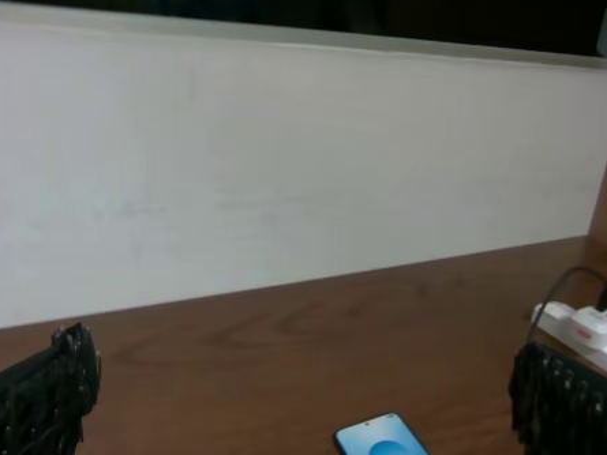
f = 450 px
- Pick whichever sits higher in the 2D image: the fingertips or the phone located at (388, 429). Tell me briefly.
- In the 2D image, the fingertips appear higher than the phone located at (388, 429).
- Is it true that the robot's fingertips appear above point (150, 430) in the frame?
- Yes.
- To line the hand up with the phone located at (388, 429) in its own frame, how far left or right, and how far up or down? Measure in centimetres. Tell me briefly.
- Move the gripper 8.3 centimetres right and 31.5 centimetres down.
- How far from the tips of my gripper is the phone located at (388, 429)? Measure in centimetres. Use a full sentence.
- The phone located at (388, 429) lies roughly 39.6 centimetres from the fingertips.
